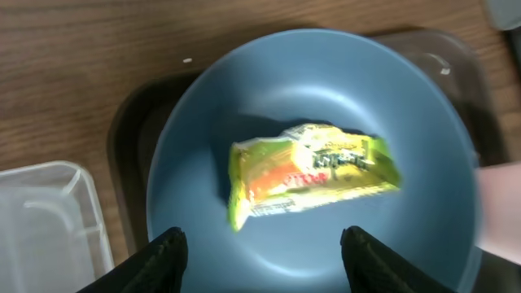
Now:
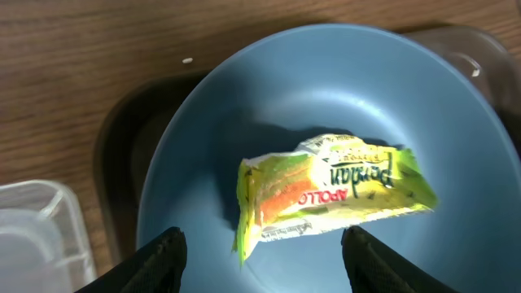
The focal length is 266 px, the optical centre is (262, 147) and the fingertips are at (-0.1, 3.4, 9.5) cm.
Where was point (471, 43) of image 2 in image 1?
[440, 45]
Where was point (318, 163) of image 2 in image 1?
[301, 149]
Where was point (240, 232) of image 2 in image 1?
[232, 206]
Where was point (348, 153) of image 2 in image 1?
[328, 141]
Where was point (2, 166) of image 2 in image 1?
[29, 151]
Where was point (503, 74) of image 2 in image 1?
[468, 72]
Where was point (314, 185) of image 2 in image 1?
[298, 169]
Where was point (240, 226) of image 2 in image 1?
[232, 201]
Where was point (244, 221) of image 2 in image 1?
[236, 196]
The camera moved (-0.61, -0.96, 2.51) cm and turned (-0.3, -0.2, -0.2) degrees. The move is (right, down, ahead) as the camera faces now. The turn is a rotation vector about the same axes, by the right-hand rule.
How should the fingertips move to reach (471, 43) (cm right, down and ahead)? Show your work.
Same point in image 1: (440, 45)
Lens distortion: small
Without the rotation = (440, 45) rotated by (0.3, 0.2, 0.2) degrees = (442, 44)
Disparity in x = 442 − 471 = -29 px
Pixels from centre = 442 − 262 = 180 px
Depth = (focal length × move right − pixels from centre × move ahead) / disparity = (266 × (-0.61) − 180 × 2.51) / (-29) = (-162.26 − 451.8) / (-29) = -614.06 / (-29) = 21.2 cm
Right of the camera ≈ 16.9 cm
Down from the camera ≈ -8.4 cm
Offset = (right, down, depth) − fingertips = (16.9, -8.4, 21.2) − (-0.1, 3.4, 9.5) = (17.0, -11.8, 11.7) cm
Would the fingertips close on that exact spot? no
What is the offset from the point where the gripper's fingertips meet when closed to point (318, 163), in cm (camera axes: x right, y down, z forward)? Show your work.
Same point in image 1: (301, 149)
Lens distortion: small
Without the rotation = (301, 149) rotated by (0.3, 0.2, 0.2) degrees = (302, 148)
Disparity in x = 302 − 318 = -16 px
Pixels from centre = 302 − 262 = 40 px
Depth = (focal length × move right − pixels from centre × move ahead) / disparity = (266 × (-0.61) − 40 × 2.51) / (-16) = (-162.26 − 100.4) / (-16) = -262.66 / (-16) = 16.4 cm
Right of the camera = (x − centre x) × depth / focal length = (318 − 262) × 16.4 / 266 = 3.5 cm
Down from the camera = (y − centre y) × depth / focal length = (163 − 147) × 16.4 / 266 = 1.0 cm
Offset = (right, down, depth) − fingertips = (3.5, 1.0, 16.4) − (-0.1, 3.4, 9.5) = (3.6, -2.4, 6.9) cm
Would the fingertips close on that exact spot? no
